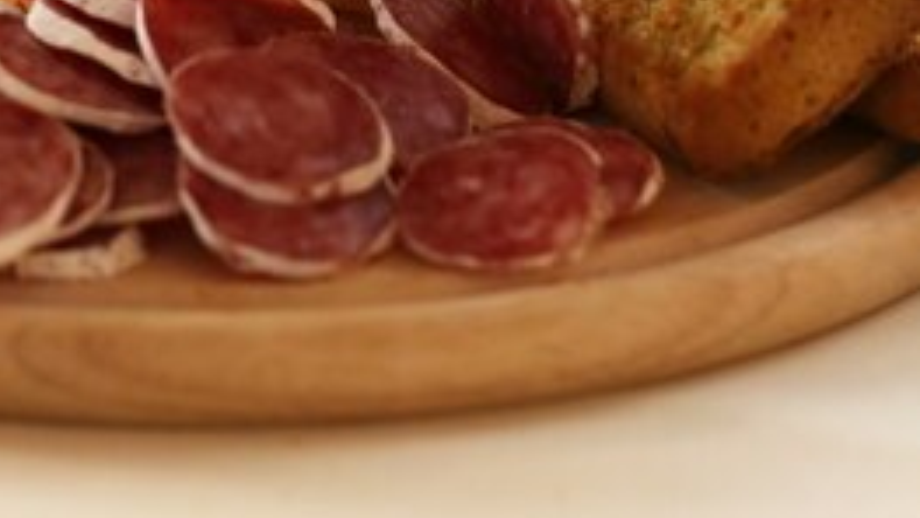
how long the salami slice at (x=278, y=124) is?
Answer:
0.031 metres
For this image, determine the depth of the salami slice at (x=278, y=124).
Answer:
0.646 metres
